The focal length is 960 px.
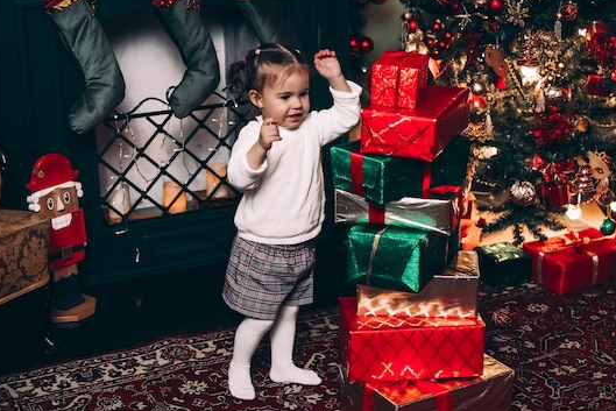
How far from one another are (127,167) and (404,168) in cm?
189

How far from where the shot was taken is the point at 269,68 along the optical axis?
112 inches

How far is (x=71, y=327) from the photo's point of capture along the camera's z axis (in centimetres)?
373

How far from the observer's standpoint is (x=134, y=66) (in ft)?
14.3

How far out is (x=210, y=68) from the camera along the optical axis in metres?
4.02

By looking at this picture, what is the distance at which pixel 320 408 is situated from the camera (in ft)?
9.94

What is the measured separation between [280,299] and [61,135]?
1.44 m

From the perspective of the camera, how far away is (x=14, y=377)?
3289mm

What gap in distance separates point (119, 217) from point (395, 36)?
5.57 ft

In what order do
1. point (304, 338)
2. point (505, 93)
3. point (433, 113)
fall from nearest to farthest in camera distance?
point (433, 113) → point (304, 338) → point (505, 93)

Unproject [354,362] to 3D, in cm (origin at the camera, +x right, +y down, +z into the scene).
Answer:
(14, 47, 286)

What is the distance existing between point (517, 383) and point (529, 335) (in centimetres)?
40

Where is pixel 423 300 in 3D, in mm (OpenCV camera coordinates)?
(354, 293, 2926)

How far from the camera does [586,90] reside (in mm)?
4292

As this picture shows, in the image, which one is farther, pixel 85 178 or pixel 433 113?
pixel 85 178

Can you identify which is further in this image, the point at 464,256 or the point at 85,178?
the point at 85,178

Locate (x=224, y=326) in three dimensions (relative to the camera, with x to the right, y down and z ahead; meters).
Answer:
(-0.32, 0.47, 3.68)

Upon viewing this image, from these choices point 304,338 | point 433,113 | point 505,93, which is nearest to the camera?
point 433,113

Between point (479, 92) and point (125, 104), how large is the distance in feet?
5.27

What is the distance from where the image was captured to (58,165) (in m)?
3.69

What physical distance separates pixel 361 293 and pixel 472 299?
1.12ft

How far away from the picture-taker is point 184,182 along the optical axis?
460 cm

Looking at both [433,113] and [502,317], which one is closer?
[433,113]
